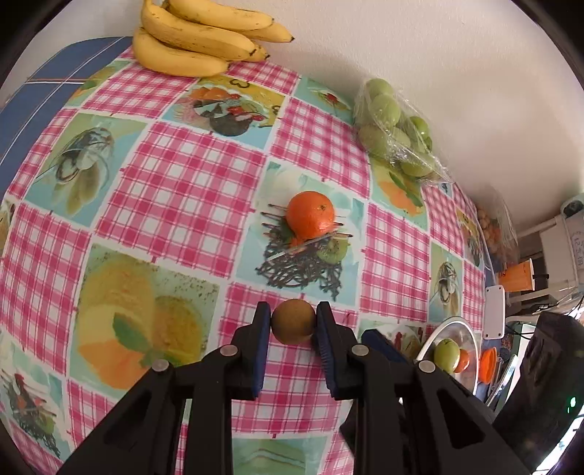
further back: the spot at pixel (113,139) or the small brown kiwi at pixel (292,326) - the spot at pixel (113,139)
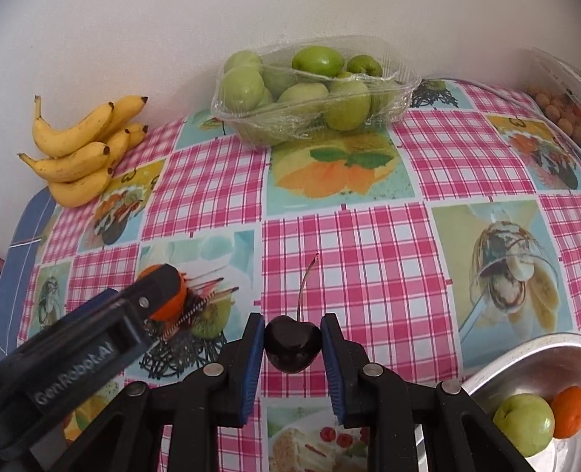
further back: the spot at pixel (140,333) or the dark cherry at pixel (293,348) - the dark cherry at pixel (293,348)
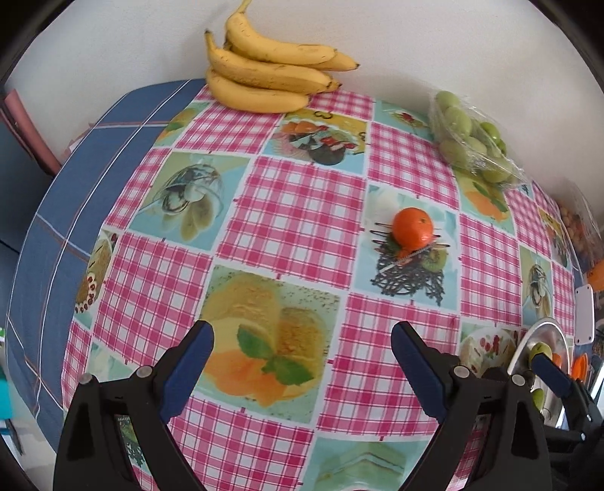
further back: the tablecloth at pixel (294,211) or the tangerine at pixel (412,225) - the tablecloth
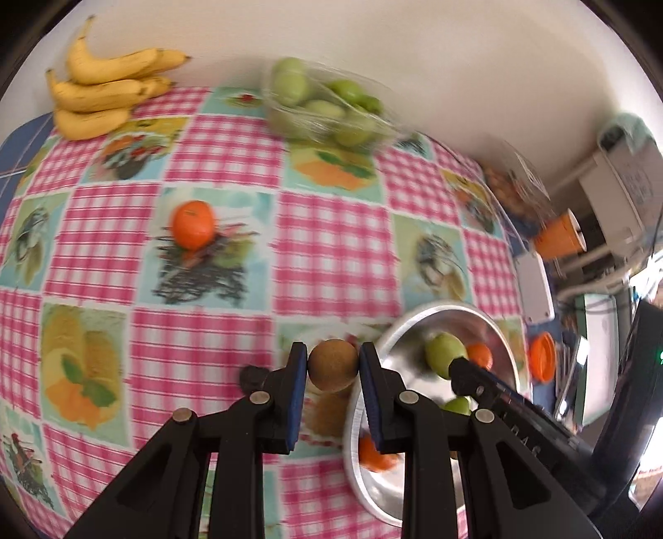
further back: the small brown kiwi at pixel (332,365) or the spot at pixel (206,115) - the spot at pixel (206,115)
